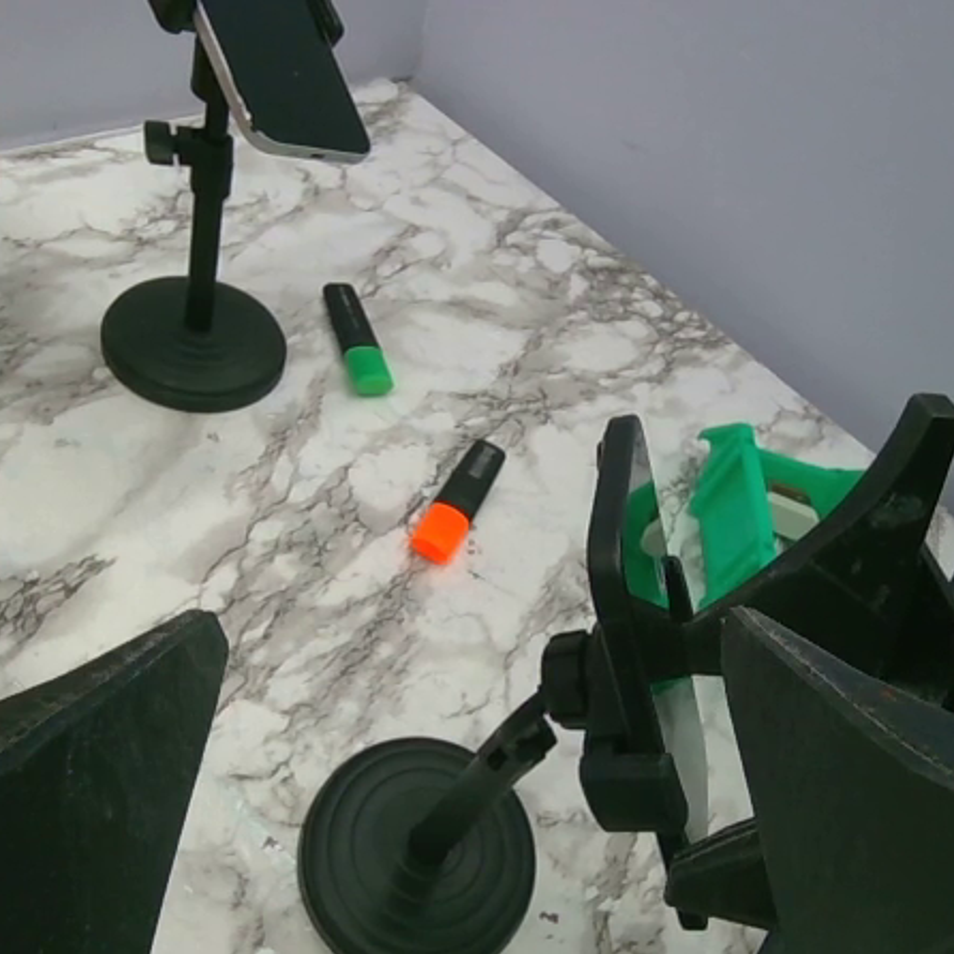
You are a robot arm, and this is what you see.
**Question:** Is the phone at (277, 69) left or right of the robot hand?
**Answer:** Left.

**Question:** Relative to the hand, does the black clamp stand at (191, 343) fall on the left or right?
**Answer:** Left.

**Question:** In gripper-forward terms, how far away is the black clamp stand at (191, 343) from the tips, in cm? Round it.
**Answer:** 34 centimetres.

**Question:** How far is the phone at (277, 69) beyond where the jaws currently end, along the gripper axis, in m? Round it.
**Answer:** 0.30 metres.

